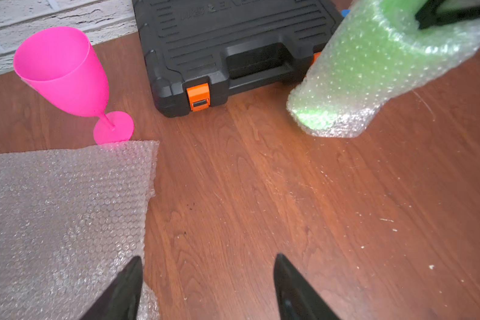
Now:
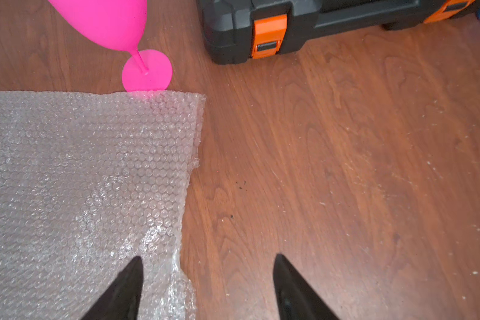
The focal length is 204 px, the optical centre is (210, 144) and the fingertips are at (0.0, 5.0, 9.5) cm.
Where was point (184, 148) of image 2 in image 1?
[143, 182]
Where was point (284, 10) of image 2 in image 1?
[205, 81]
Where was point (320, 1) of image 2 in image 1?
[227, 74]
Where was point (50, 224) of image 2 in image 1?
[29, 263]
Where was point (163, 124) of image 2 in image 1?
[126, 166]
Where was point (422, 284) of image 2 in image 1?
[328, 262]
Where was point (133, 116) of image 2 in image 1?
[102, 163]
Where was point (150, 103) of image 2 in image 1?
[116, 151]
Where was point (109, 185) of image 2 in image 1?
[83, 222]
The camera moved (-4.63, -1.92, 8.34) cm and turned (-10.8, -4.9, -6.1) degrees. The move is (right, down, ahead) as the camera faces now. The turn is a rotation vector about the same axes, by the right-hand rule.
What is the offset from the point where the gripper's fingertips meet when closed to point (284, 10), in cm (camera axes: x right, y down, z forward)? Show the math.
Same point in image 1: (205, 81)
Lens distortion: small
Corrected for the turn = (205, 81) rotated by (10.8, 4.9, 6.1) degrees = (232, 36)
Parallax in x = 232 - 284 = -52 px
Pixels from centre = 232 - 210 = 22 px
Depth = (focal length · move right - pixels from centre · move ahead) / parallax = (204 · (-4.63) - 22 · 8.34) / (-52) = (-944.52 - 183.48) / (-52) = -1128 / (-52) = 21.7 cm
Right of the camera ≈ 7.9 cm
Down from the camera ≈ -13.4 cm
Offset = (right, down, depth) - fingertips = (7.9, -13.4, 21.7) - (0.0, 5.0, 9.5) = (7.9, -18.4, 12.2) cm
Would the fingertips close on that exact spot? no
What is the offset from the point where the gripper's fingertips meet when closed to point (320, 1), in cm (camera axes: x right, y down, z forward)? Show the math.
Same point in image 1: (227, 74)
Lens distortion: small
Corrected for the turn = (227, 74) rotated by (10.8, 4.9, 6.1) degrees = (257, 30)
Parallax in x = 257 - 320 = -63 px
Pixels from centre = 257 - 210 = 47 px
Depth = (focal length · move right - pixels from centre · move ahead) / parallax = (204 · (-4.63) - 47 · 8.34) / (-63) = (-944.52 - 391.98) / (-63) = -1336.5 / (-63) = 21.2 cm
Right of the camera ≈ 11.4 cm
Down from the camera ≈ -13.9 cm
Offset = (right, down, depth) - fingertips = (11.4, -13.9, 21.2) - (0.0, 5.0, 9.5) = (11.4, -18.9, 11.7) cm
Would the fingertips close on that exact spot? no
